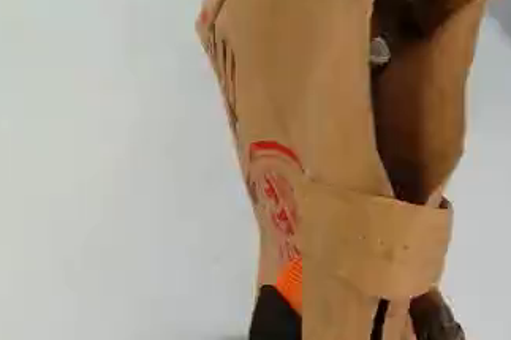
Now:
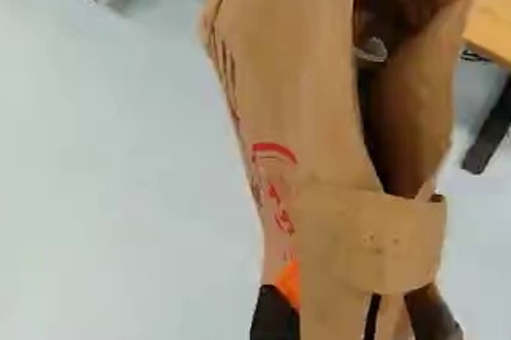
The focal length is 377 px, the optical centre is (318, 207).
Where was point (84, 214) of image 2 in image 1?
[136, 96]
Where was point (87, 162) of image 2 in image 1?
[157, 34]
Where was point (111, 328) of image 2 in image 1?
[130, 234]
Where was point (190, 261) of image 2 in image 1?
[242, 189]
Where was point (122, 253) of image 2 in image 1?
[167, 156]
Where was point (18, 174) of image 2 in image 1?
[69, 22]
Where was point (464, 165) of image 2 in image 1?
out of view
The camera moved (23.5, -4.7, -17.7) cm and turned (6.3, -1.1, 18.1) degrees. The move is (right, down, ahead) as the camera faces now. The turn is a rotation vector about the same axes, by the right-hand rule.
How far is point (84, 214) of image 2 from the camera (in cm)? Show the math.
In image 1: (136, 96)
Lens distortion: small
Without the rotation = (136, 96) rotated by (-6.3, 1.1, -18.1) degrees = (129, 199)
Parallax in x = 129 - 84 = 45 px
Pixels from centre = 129 - 318 = -189 px
Depth = (focal length * move right - pixels from centre * move ahead) / parallax = (377 * 23.5 - (-189) * (-17.7)) / 45 = (8859.5 - 3345.3) / 45 = 5514.2 / 45 = 122.5 cm
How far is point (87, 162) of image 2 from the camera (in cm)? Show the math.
In image 1: (157, 34)
Lens distortion: small
Without the rotation = (157, 34) rotated by (-6.3, 1.1, -18.1) degrees = (134, 136)
Parallax in x = 134 - 87 = 47 px
Pixels from centre = 134 - 318 = -184 px
Depth = (focal length * move right - pixels from centre * move ahead) / parallax = (377 * 23.5 - (-184) * (-17.7)) / 47 = (8859.5 - 3256.8) / 47 = 5602.7 / 47 = 119.2 cm
